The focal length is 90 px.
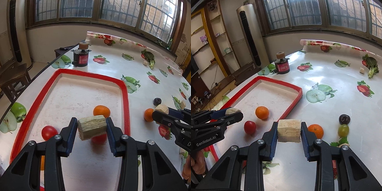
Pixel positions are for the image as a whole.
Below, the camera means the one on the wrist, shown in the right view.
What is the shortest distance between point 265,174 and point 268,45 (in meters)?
2.186

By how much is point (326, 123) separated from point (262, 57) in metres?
1.963

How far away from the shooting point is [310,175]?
0.369 feet

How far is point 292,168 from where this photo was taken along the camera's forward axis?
130mm

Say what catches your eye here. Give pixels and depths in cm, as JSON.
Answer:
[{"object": "green grape", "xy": [343, 130], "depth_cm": 14.4}, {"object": "dark plum", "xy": [344, 118], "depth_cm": 15.9}]

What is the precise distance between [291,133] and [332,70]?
13.28 inches

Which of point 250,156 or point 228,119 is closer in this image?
point 250,156

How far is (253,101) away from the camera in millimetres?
285

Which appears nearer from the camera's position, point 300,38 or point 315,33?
point 315,33

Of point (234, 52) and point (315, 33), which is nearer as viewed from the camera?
point (315, 33)

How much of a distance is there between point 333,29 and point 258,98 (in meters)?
1.313

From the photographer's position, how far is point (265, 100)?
27.4cm

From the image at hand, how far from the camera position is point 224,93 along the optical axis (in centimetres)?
144.1

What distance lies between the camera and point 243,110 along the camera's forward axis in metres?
0.263

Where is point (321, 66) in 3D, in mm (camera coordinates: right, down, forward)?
(158, -133, 372)

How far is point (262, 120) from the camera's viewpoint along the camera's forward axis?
226 millimetres

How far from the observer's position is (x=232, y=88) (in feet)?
5.112

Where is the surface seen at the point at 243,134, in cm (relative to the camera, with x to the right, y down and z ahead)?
(-11.6, 10.0, 20.2)
